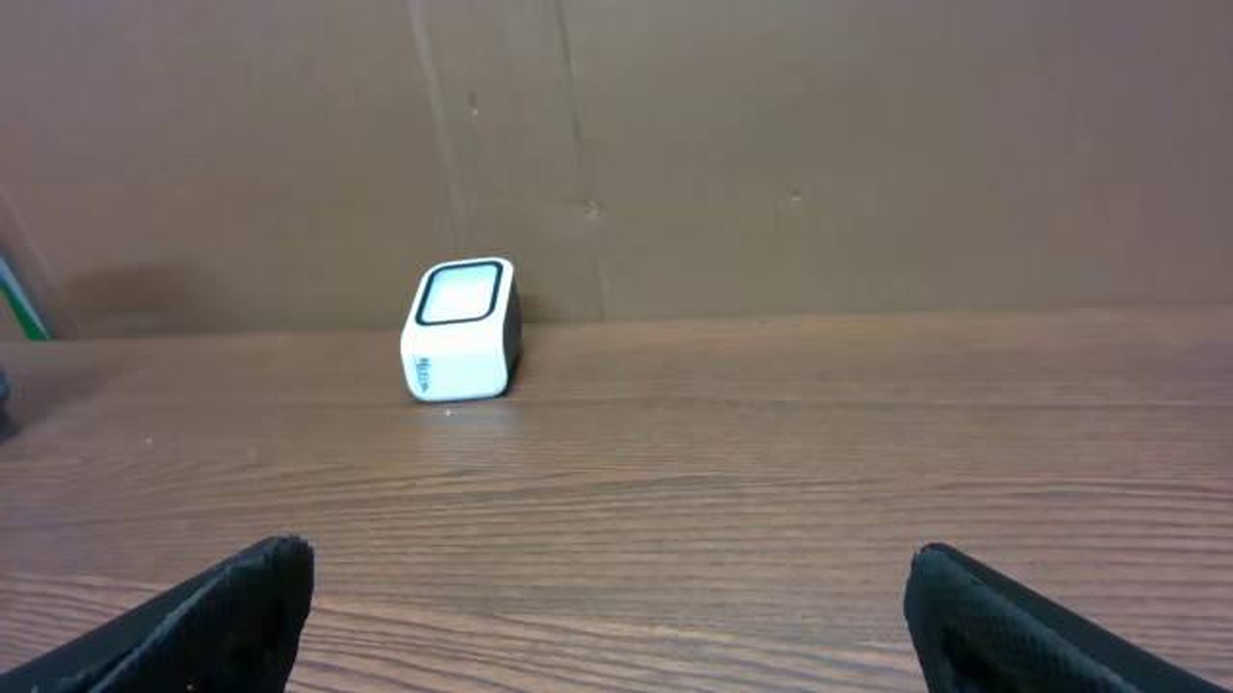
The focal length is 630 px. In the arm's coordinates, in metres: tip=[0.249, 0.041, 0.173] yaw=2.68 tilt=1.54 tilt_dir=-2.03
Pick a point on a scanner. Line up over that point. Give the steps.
Scanner: at (463, 330)
Spot straight below the gripper: below the picture
Gap right in the picture ≈ -0.141 m
Gap up in the picture ≈ 0.397 m
Picture right, in the arm's axes = (cos(yaw), sin(yaw)) = (cos(2.68), sin(2.68)) = (-0.895, 0.445)
Picture up, in the arm's axes = (-sin(yaw), cos(yaw)) = (-0.445, -0.895)
Move = gap right × picture right + gap up × picture up = -0.141 × (-0.895, 0.445) + 0.397 × (-0.445, -0.895) = (-0.050, -0.418) m
Target = tip + move = (0.249, 0.041) + (-0.050, -0.418) = (0.199, -0.377) m
Distance to move = √((-0.050)² + (-0.418)²) = 0.421 m
Already lined up (within 0.02 m)? 0.421 ≥ 0.02, so no
